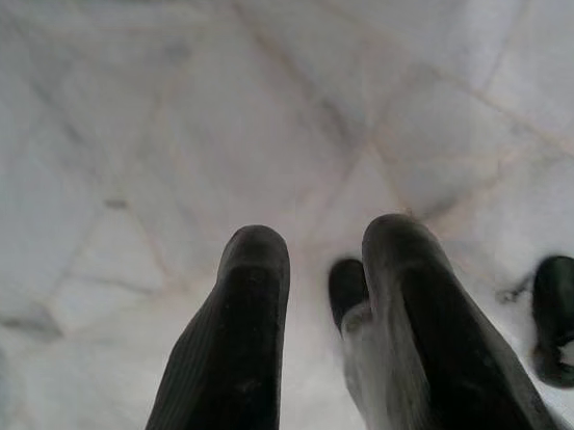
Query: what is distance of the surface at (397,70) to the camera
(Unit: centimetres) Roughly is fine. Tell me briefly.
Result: Looks like 65cm.
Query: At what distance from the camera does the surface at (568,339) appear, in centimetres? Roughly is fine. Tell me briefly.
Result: 57cm, roughly.
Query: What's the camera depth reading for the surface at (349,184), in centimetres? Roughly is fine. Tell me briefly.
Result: Depth: 65cm.
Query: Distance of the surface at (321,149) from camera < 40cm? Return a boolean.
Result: false
